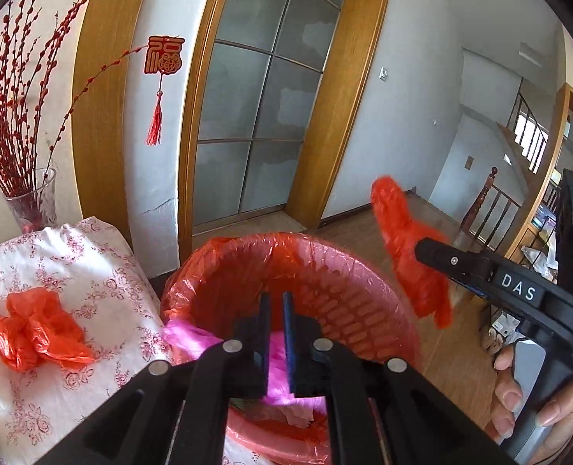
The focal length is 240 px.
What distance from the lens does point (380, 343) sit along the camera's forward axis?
29.1cm

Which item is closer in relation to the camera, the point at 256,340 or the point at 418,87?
the point at 256,340

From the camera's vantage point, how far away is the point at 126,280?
0.211 meters

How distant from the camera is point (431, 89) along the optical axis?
1940mm

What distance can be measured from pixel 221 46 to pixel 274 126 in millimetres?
602

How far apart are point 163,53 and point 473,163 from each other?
5.347m

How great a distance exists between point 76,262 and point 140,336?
0.454 ft

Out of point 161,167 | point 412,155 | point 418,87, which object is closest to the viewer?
point 161,167

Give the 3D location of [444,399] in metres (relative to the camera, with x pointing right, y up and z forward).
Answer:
(0.048, -0.049, 0.046)

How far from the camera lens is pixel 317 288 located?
373 mm

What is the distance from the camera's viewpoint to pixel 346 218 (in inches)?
80.92

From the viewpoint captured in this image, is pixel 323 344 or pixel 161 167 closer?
pixel 323 344

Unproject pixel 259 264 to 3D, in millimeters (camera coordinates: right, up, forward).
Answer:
(-37, -44, 326)

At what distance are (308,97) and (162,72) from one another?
1.311 metres

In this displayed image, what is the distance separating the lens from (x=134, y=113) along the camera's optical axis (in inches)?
21.16

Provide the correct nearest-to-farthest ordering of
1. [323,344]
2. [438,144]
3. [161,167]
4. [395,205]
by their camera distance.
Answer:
[323,344], [395,205], [161,167], [438,144]

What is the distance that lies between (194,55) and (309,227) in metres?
1.368

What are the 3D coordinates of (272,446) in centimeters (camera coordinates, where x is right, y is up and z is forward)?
(-0.8, -15.3, 12.1)

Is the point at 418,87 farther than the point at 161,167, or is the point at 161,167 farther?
the point at 418,87

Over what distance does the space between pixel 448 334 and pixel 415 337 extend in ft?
4.952

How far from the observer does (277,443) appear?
0.124m

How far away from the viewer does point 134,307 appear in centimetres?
19.8

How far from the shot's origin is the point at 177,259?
0.985 metres
